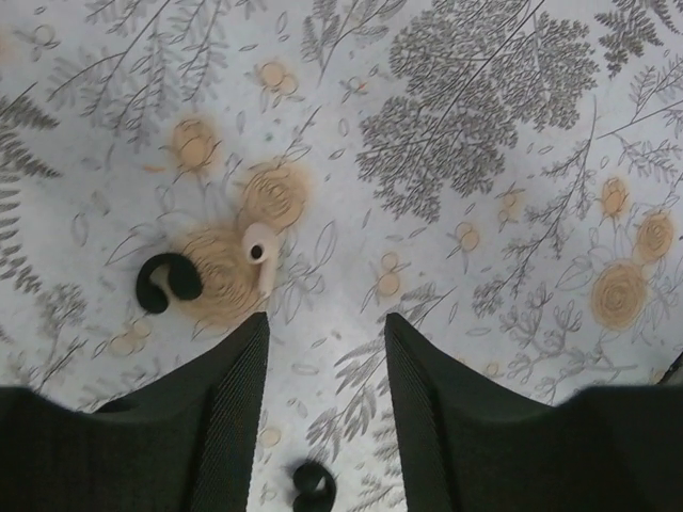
Question: The surface at (448, 29) is it farther from camera than the surface at (46, 291)?
Answer: Yes

Question: What's the distance to the surface at (255, 319) from the camera position?
Answer: 13.5cm

Question: Distance of the surface at (613, 310) from the lens?
Answer: 26.1cm

Question: Compute the depth of the surface at (657, 188) in camera coordinates.
Answer: 26.2cm

Question: how far away is the surface at (46, 291) from the surface at (613, 310)
Answer: 28.4cm

Question: Estimate the camera's range to the surface at (149, 86).
Answer: 18.0cm

Question: Give me the direct distance from the surface at (657, 188) to the surface at (255, 319).
Answer: 24.9cm

Question: Guess how far the surface at (111, 355) is from the lens.
Answer: 18.6cm

